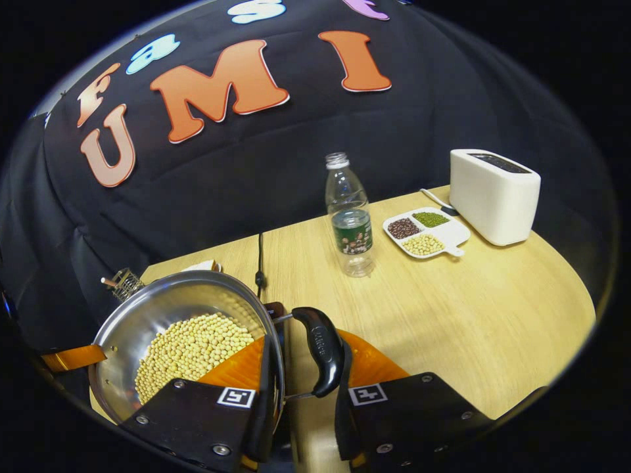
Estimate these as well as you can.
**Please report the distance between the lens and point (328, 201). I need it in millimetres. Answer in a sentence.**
The distance between the lens and point (328, 201) is 304 mm.

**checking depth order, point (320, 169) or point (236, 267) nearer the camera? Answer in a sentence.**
Between point (236, 267) and point (320, 169), the nearer to the camera turns out to be point (236, 267).

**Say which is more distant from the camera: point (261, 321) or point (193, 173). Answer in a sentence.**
As for point (261, 321) and point (193, 173), the farther away is point (193, 173).

